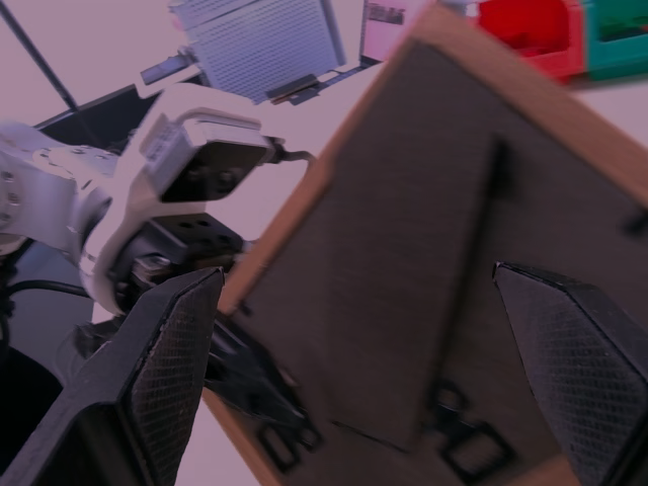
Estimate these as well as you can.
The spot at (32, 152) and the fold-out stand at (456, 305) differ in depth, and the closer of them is the fold-out stand at (456, 305).
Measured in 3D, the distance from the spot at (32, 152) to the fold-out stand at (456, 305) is 23.3 cm.
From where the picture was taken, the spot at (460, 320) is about 12.7 cm away.
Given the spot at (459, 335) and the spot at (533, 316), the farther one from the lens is the spot at (459, 335).
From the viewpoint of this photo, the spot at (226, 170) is 17.5 cm away.
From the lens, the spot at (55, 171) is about 21.1 cm away.
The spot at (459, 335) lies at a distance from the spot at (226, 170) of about 11.5 cm.
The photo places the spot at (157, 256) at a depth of 16.9 cm.
